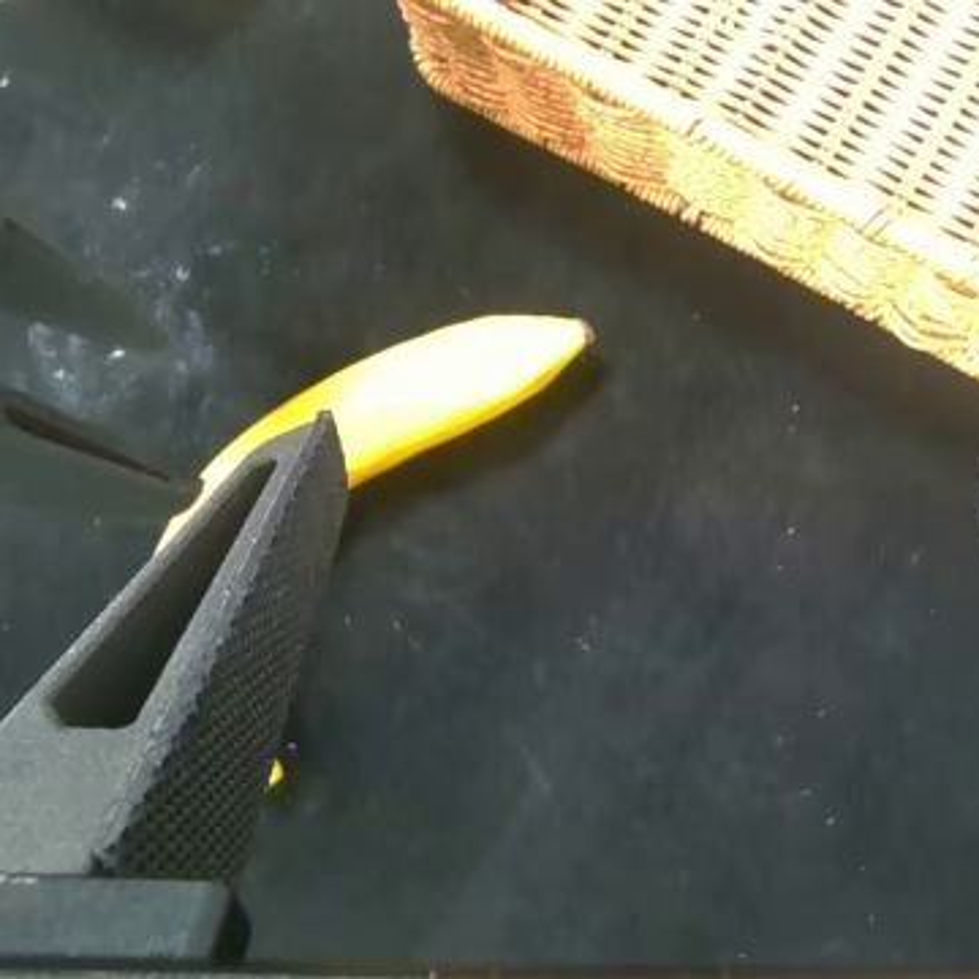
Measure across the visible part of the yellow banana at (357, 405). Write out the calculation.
Actual span: about 3.5 cm
Edges: (341, 371), (387, 466)
Apparent span = sqrt((387 - 341)^2 + (466 - 371)^2) = 106 px
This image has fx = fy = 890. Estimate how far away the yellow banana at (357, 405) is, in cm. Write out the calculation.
Depth = focal length * actual span / apparent span = 890 * 3.5 / 106 = 29.4 cm
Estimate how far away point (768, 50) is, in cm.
30.3
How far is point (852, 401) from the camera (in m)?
0.290
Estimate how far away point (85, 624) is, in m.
0.313
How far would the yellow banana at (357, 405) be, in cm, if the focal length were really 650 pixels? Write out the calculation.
Depth = focal length * actual span / apparent span = 650 * 3.5 / 106 = 21.5 cm
